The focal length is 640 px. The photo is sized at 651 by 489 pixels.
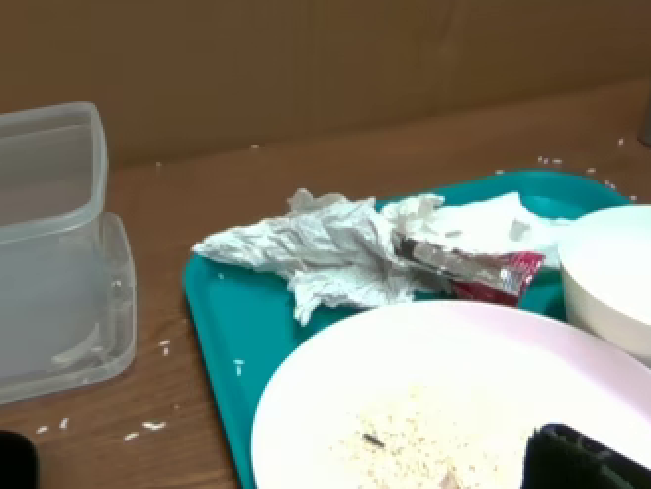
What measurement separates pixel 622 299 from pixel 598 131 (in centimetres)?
26.6

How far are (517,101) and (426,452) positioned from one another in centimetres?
47.6

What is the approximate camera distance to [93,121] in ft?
1.312

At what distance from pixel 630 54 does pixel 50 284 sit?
637mm

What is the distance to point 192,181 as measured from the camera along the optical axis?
1.828ft

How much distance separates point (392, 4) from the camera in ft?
1.957

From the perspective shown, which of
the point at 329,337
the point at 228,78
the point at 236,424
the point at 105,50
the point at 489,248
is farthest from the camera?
the point at 228,78

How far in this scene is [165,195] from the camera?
53.7cm

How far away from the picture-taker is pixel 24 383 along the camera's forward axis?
0.339 meters

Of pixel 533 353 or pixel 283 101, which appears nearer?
pixel 533 353

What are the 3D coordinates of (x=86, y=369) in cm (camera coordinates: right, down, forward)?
(-13.5, 7.1, 34.8)

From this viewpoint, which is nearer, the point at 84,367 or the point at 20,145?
the point at 84,367

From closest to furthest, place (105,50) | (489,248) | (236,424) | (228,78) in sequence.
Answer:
(236,424)
(489,248)
(105,50)
(228,78)

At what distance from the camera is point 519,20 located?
647 mm

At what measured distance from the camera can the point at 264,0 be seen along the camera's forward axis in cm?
55.5

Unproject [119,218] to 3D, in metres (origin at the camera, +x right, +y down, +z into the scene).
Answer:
(-0.167, -0.021, 0.503)

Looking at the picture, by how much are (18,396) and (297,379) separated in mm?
157

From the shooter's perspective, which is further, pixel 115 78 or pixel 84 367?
pixel 115 78

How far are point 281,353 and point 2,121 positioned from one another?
245 mm

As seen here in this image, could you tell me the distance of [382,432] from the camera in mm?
303

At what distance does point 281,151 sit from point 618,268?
0.309 m

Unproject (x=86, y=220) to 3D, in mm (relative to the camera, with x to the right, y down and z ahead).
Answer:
(-116, -11, 296)

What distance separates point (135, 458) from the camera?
303 millimetres
